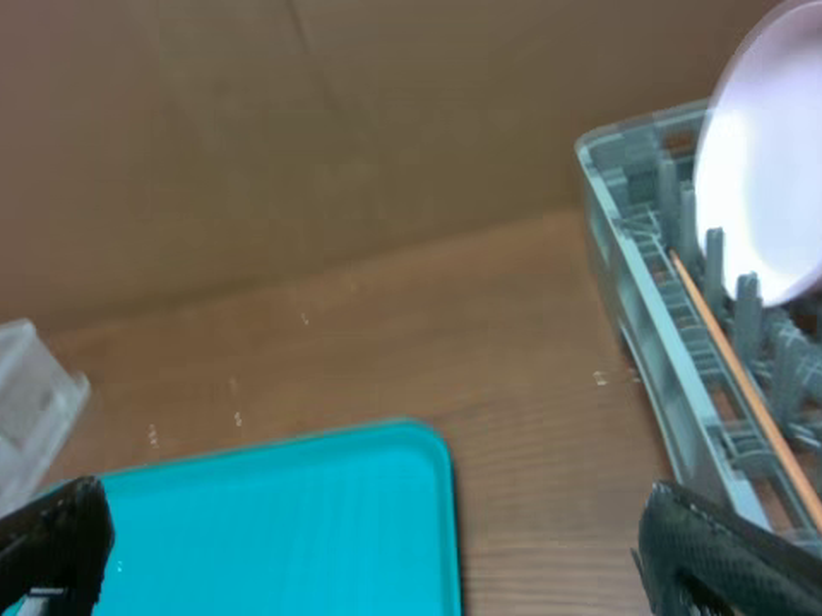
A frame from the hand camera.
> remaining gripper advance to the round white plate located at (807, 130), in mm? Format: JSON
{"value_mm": 292}
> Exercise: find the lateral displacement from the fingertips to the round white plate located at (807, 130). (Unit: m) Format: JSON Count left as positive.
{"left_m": -0.27}
